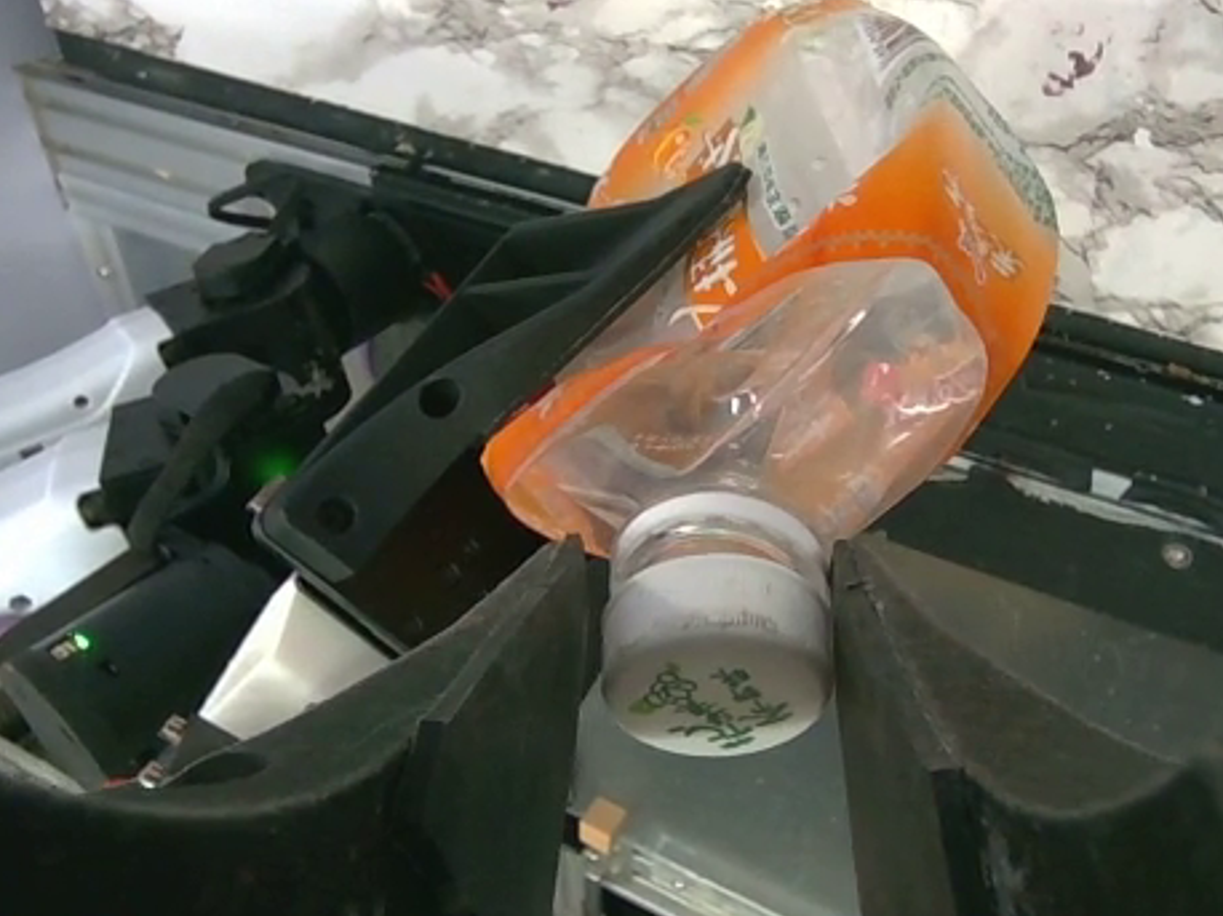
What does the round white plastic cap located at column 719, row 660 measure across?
0.03 metres
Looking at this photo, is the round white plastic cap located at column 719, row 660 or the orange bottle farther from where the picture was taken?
the orange bottle
